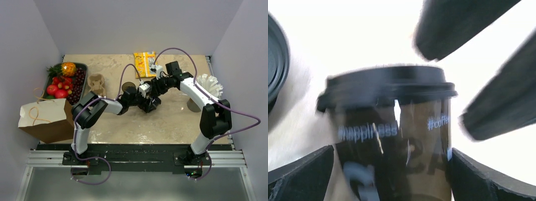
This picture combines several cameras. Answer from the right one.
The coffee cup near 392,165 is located 49 mm from the end effector's fingertips.
